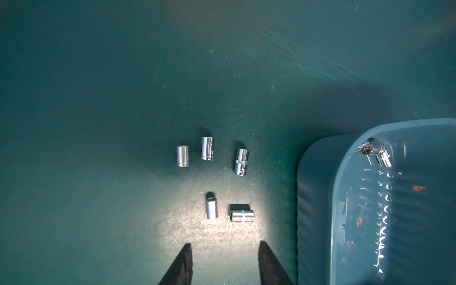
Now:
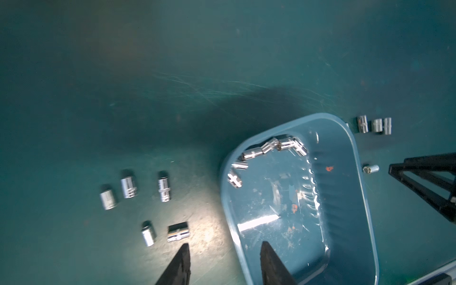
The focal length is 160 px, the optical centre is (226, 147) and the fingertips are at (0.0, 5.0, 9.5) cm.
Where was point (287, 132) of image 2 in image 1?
[377, 136]
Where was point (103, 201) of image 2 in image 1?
[179, 156]
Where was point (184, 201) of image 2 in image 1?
[254, 181]
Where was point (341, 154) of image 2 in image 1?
[445, 174]
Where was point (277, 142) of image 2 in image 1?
[368, 145]
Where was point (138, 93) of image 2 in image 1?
[240, 47]
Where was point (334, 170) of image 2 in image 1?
[425, 191]
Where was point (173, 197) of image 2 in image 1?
[246, 173]
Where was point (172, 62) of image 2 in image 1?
[282, 23]
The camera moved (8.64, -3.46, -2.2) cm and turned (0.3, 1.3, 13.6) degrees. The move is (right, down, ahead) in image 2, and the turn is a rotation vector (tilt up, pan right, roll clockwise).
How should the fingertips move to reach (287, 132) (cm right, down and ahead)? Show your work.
Match in image 1: (377, 136)
Lens distortion: small
Corrected for the turn = (377, 136) rotated by (-0.3, -1.3, -13.6) degrees = (364, 103)
Disparity in x = 364 - 287 = 77 px
Pixels from centre = 364 - 226 = 138 px
Depth = (focal length * move right - pixels from centre * move ahead) / disparity = (160 * 8.64 - 138 * (-2.2)) / 77 = (1382.4 - (-303.6)) / 77 = 1686 / 77 = 21.9 cm
Right of the camera: about 8.5 cm
Down from the camera: about -2.0 cm
From the fingertips = (right, down, depth) - fingertips = (8.5, -2.0, 21.9) - (0.0, 5.0, 9.5) = (8.5, -7.0, 12.4) cm
Is that point where the fingertips would close? no
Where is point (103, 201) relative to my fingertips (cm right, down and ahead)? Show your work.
Match in image 1: (179, 156)
Lens distortion: small
Corrected for the turn = (179, 156) rotated by (-0.3, -1.3, -13.6) degrees = (179, 168)
Disparity in x = 179 - 103 = 76 px
Pixels from centre = 179 - 226 = -47 px
Depth = (focal length * move right - pixels from centre * move ahead) / disparity = (160 * 8.64 - (-47) * (-2.2)) / 76 = (1382.4 - 103.4) / 76 = 1279 / 76 = 16.8 cm
Right of the camera: about -12.9 cm
Down from the camera: about 5.3 cm
From the fingertips = (right, down, depth) - fingertips = (-12.9, 5.3, 16.8) - (0.0, 5.0, 9.5) = (-12.9, 0.3, 7.3) cm
Is that point where the fingertips would close? no
